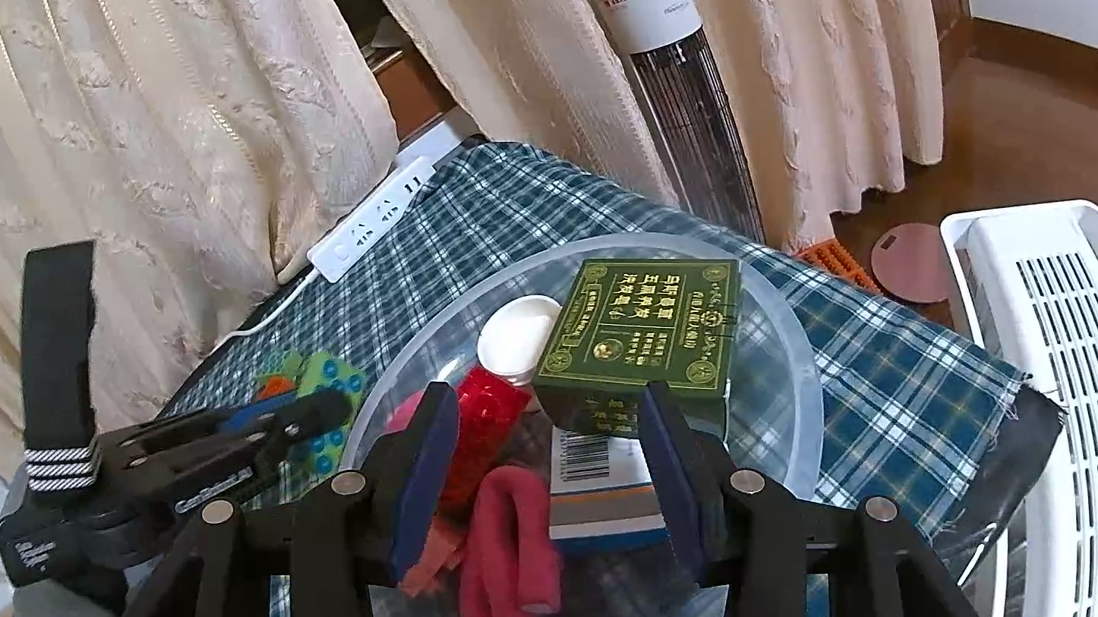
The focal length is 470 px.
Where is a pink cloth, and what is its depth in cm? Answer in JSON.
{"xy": [512, 564], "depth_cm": 14.6}
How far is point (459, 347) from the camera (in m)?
0.273
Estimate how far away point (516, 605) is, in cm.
13.3
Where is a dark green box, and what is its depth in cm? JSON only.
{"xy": [634, 324], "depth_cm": 16.1}
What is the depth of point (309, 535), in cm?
6.1
